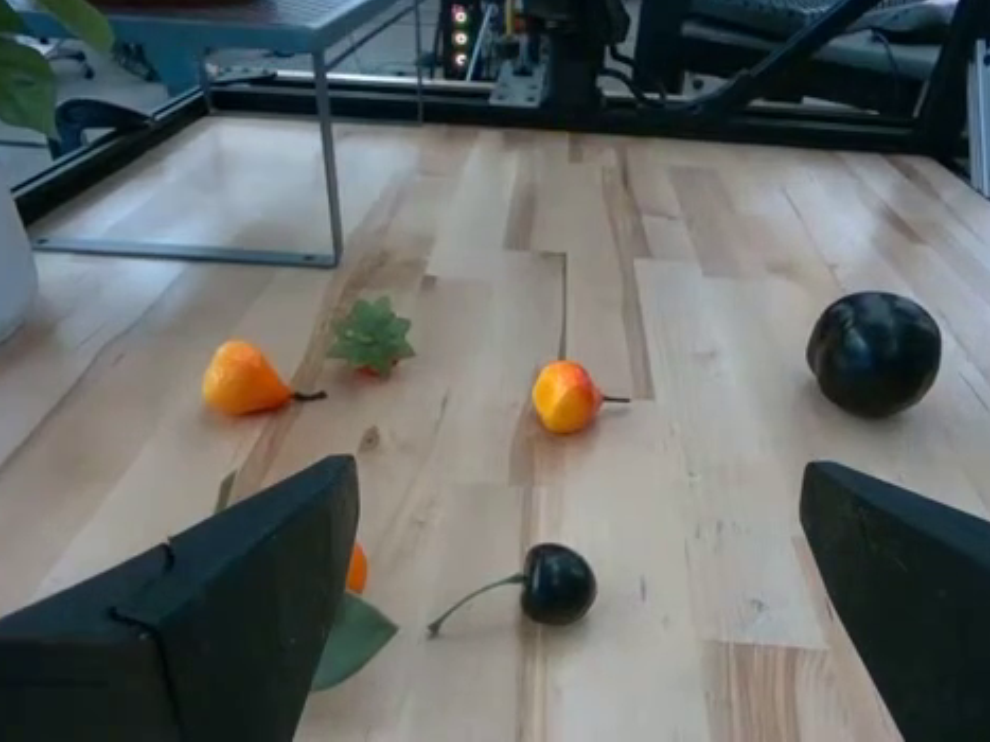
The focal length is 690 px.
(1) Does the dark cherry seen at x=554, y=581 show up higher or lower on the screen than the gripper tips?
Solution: lower
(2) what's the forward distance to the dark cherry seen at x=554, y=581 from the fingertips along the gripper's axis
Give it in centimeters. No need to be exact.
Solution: 8
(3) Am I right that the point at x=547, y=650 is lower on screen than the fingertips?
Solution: yes
